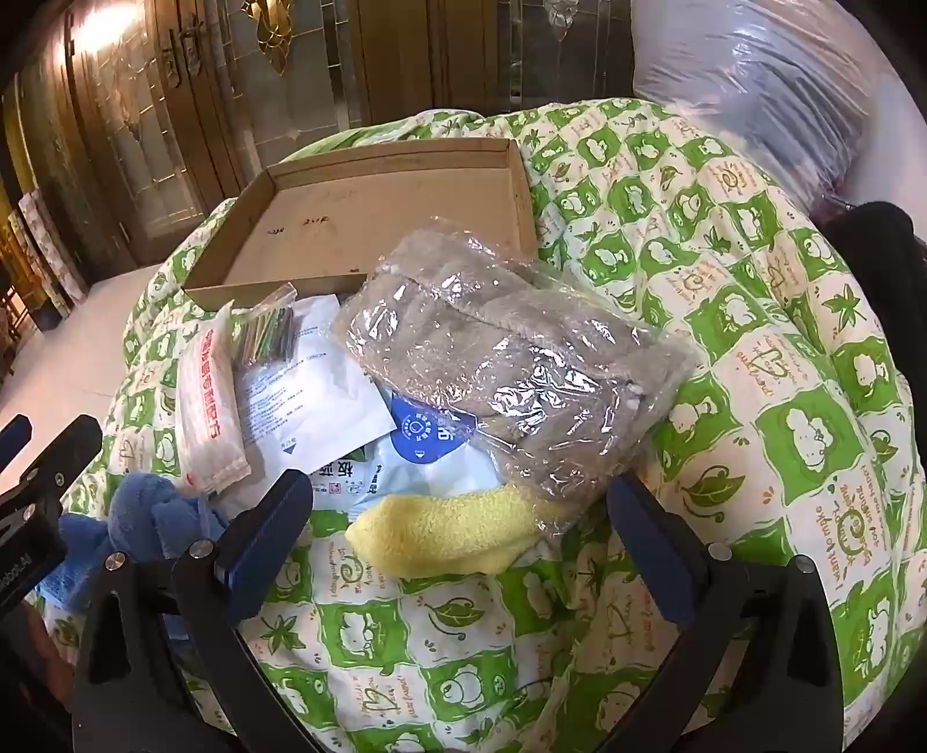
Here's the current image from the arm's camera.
Prompt: Does the part of the cardboard box located at [313, 223] fall inside the left half of the frame?
Response: Yes

Prompt: Suppose the image were accidentally flipped top-to-bottom. On which side of centre would the cardboard box located at [313, 223] then be, left or right?
Response: Left

